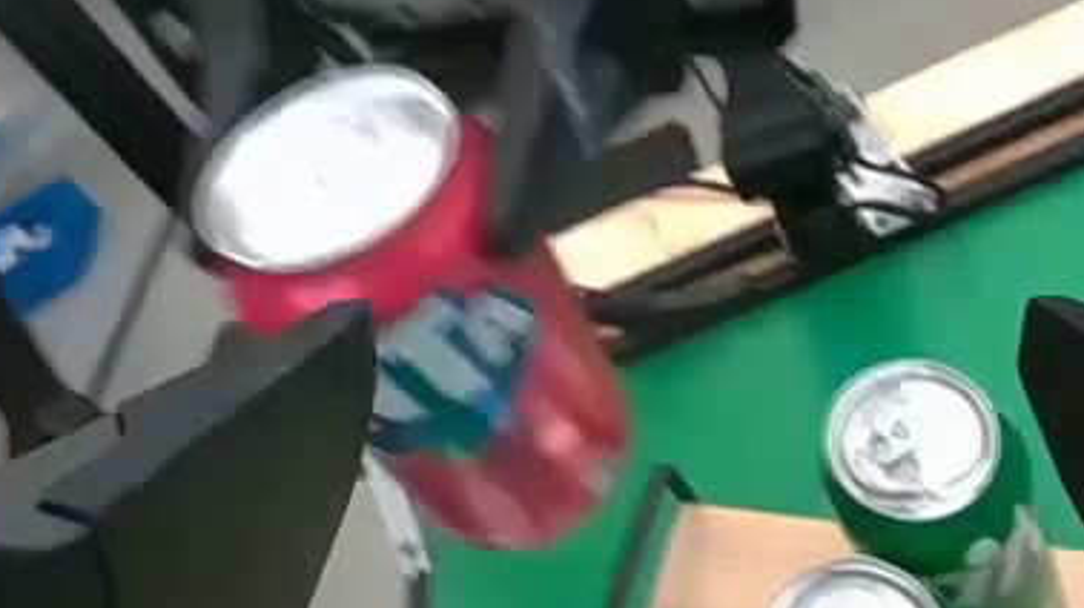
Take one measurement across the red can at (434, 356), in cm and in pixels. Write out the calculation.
Actual size ~ 11.9 cm
Edge pixels: (293, 87), (534, 547)
Apparent size = sqrt((534 - 293)**2 + (547 - 87)**2) = 519 px
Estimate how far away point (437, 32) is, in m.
0.25
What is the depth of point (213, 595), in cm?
7.1
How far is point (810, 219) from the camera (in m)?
0.69
